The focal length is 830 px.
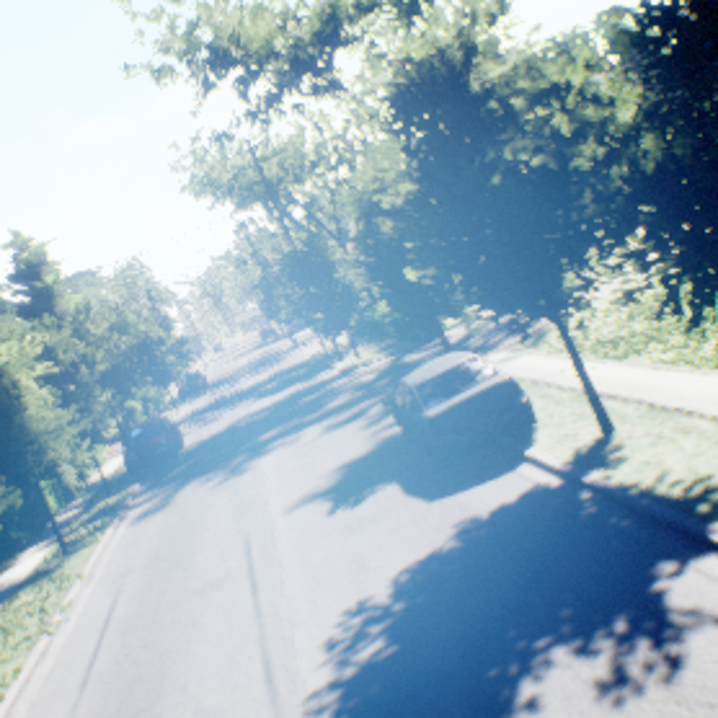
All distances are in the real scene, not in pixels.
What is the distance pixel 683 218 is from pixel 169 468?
83.7 feet

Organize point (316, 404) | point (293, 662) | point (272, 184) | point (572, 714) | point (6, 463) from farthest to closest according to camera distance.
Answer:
1. point (272, 184)
2. point (316, 404)
3. point (6, 463)
4. point (293, 662)
5. point (572, 714)

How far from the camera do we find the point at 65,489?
30.6 meters

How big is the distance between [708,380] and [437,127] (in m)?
5.95

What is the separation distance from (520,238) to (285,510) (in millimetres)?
7595

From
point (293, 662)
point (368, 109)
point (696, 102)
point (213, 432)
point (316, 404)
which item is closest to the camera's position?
point (696, 102)

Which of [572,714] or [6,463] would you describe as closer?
[572,714]

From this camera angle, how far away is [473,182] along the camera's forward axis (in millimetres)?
13038

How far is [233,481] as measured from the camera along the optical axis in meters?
22.4

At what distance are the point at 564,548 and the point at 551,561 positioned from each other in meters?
0.31

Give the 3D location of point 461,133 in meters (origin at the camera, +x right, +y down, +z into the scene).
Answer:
(1.51, -3.56, 13.09)

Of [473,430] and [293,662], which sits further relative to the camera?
[473,430]

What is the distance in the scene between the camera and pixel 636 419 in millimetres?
13965

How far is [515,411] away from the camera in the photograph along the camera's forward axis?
15.0m

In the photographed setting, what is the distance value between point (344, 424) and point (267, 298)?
54.2 metres

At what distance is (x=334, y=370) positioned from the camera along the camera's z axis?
131 ft

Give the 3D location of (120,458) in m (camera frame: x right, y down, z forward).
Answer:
(-11.51, 4.68, 38.64)

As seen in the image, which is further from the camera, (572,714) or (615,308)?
(615,308)

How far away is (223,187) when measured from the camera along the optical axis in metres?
53.9

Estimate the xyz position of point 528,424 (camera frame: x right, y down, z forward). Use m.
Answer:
(2.89, 1.10, 15.84)

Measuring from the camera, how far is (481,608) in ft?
31.8

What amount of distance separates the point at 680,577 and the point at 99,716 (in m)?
6.97

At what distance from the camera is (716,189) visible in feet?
21.2
